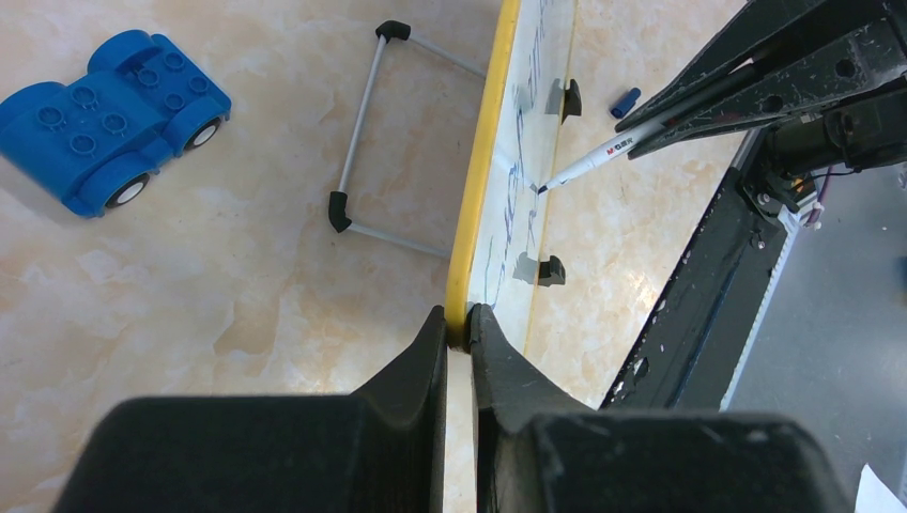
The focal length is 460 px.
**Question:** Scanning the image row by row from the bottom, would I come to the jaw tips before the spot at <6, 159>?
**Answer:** Yes.

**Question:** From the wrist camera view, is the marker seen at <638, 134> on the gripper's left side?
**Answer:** no

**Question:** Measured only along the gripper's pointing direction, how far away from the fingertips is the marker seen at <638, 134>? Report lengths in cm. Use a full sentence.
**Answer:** To be level with the marker seen at <638, 134>, the gripper must still advance 13.3 cm.

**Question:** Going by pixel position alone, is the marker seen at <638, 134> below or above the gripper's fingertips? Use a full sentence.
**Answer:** In the photo, the marker seen at <638, 134> is above the gripper's fingertips.

